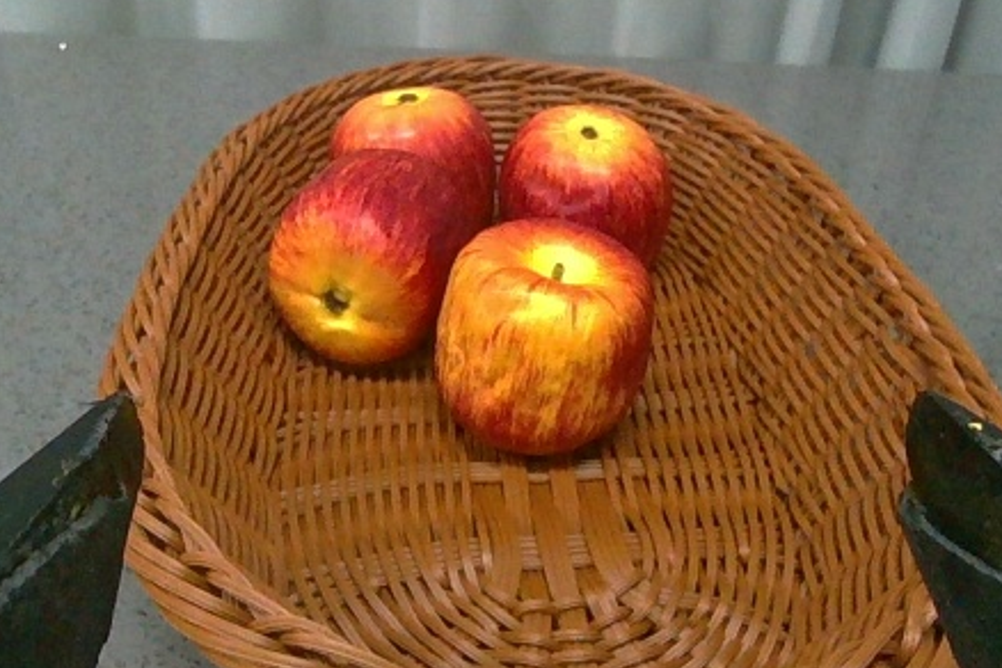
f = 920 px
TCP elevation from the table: 15.2 cm.
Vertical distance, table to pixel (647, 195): 6.1 cm.
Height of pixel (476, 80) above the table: 6.2 cm.
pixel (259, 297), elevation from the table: 3.2 cm.
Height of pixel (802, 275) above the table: 4.6 cm.
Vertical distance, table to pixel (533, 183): 6.1 cm.
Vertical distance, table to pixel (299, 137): 5.5 cm.
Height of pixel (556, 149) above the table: 7.2 cm.
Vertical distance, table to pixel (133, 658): 0.0 cm.
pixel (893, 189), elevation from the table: 0.0 cm.
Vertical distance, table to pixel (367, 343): 2.9 cm.
